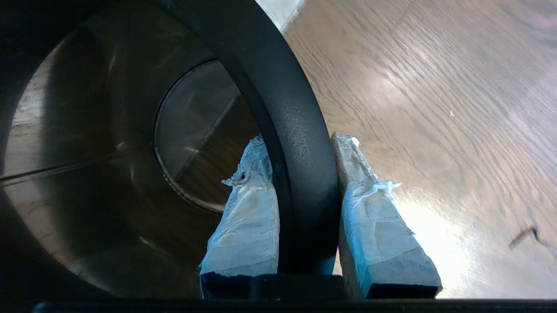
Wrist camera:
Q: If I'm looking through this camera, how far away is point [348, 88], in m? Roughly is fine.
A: That's 0.47 m.
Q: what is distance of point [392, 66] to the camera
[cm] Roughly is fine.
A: It's roughly 47 cm from the lens.
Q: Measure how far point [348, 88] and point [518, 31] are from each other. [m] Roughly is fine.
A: approx 0.32 m
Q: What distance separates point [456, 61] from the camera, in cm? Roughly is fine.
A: The camera is 48 cm from point [456, 61].
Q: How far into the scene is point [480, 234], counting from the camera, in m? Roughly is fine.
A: 0.50 m from the camera.
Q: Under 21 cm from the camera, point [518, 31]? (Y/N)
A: N
